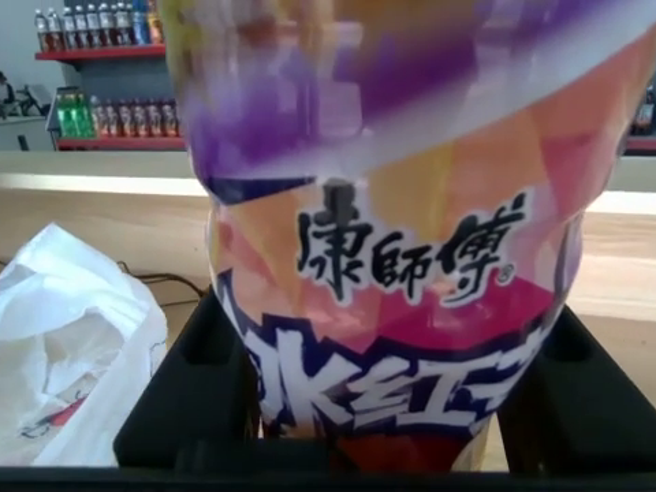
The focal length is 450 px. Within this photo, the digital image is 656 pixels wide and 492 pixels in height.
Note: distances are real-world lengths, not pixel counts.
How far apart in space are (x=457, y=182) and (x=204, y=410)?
52 mm

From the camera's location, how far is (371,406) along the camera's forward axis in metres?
0.07

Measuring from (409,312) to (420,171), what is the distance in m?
0.02

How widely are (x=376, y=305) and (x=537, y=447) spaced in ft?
0.14

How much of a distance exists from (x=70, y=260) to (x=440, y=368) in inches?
16.49

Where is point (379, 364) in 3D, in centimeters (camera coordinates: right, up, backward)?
(0.8, -1.7, -6.5)

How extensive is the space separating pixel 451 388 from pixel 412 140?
0.04 m

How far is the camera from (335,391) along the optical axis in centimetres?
6.9

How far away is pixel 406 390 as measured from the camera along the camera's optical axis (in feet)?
0.22

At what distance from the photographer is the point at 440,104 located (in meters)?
0.05

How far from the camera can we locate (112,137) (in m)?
1.95

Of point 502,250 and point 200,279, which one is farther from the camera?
point 200,279

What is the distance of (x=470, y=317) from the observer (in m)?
0.06

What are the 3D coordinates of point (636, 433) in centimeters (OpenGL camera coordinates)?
(4.7, -2.9, -6.7)

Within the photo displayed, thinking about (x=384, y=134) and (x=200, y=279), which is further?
(x=200, y=279)

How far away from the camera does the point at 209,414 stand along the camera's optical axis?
71 millimetres

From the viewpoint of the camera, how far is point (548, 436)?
0.07 metres

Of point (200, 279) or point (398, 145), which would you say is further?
point (200, 279)

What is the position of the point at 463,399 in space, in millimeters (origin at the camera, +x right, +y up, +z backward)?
(22, -24, -70)

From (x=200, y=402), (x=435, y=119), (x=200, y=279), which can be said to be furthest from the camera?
(x=200, y=279)

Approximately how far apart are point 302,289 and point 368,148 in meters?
0.02

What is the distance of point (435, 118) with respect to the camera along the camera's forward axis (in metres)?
0.05

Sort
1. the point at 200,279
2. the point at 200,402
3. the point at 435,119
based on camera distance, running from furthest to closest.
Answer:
1. the point at 200,279
2. the point at 200,402
3. the point at 435,119
